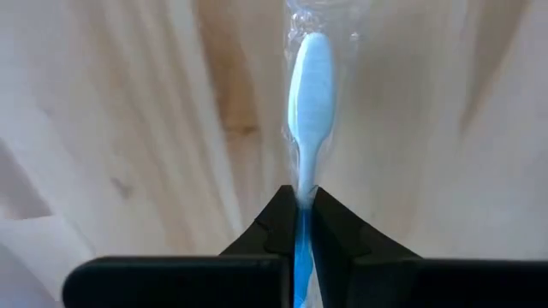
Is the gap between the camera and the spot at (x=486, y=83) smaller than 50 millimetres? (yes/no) no
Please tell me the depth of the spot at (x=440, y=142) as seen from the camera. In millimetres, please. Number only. 125
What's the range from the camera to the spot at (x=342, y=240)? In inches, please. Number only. 2.6
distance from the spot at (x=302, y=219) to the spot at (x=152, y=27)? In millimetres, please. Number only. 82
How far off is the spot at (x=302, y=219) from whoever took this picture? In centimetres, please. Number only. 9.2
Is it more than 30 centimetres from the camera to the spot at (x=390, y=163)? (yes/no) no
